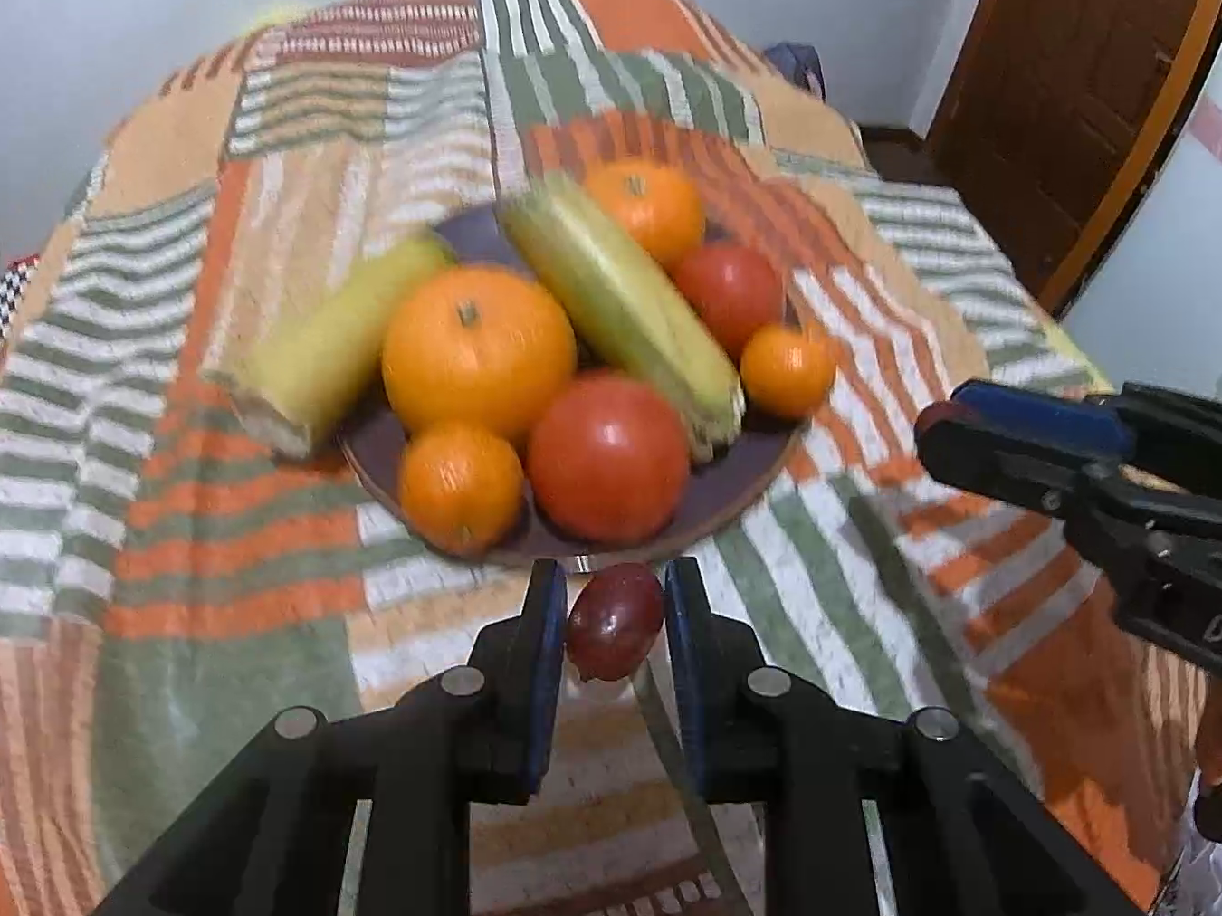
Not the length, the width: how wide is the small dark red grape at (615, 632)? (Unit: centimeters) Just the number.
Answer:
1.8
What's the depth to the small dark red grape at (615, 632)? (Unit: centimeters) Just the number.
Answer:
11.1
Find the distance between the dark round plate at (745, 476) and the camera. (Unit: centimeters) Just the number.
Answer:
18.6
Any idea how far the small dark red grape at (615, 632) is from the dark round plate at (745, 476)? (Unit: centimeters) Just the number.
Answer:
9.1
